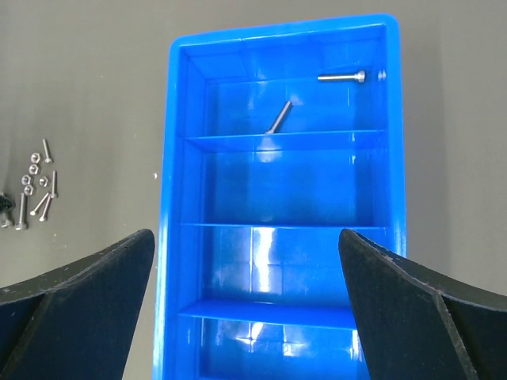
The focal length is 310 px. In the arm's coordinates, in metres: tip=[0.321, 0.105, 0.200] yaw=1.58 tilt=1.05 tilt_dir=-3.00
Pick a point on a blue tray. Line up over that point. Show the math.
Blue tray: at (257, 205)
Where the gripper would land: (286, 239)
Offset right in the picture ≈ -0.031 m
Offset up in the picture ≈ 0.035 m
Picture right, in the arm's axes = (cos(yaw), sin(yaw)) = (cos(1.58), sin(1.58)) = (-0.009, 1.000)
Picture up, in the arm's axes = (-sin(yaw), cos(yaw)) = (-1.000, -0.009)
Move = offset right * picture right + offset up * picture up = -0.031 * (-0.009, 1.000) + 0.035 * (-1.000, -0.009) = (-0.035, -0.031) m
Goal = tip + move = (0.321, 0.105) + (-0.035, -0.031) = (0.286, 0.074) m
Length of the move = sqrt((-0.035)^2 + (-0.031)^2) = 0.047 m
Lined up before the move (within 0.02 m)? 0.047 >= 0.02, so no
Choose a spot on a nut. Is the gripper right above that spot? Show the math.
Nut: at (34, 169)
Where the gripper would land: (286, 239)
Offset right in the picture ≈ -0.334 m
Offset up in the picture ≈ 0.089 m
Picture right, in the arm's axes = (cos(yaw), sin(yaw)) = (cos(1.58), sin(1.58)) = (-0.009, 1.000)
Picture up, in the arm's axes = (-sin(yaw), cos(yaw)) = (-1.000, -0.009)
Move = offset right * picture right + offset up * picture up = -0.334 * (-0.009, 1.000) + 0.089 * (-1.000, -0.009) = (-0.086, -0.335) m
Goal = tip + move = (0.321, 0.105) + (-0.086, -0.335) = (0.235, -0.230) m
Length of the move = sqrt((-0.086)^2 + (-0.335)^2) = 0.346 m
Lined up (within 0.02 m)? 0.346 >= 0.02, so no
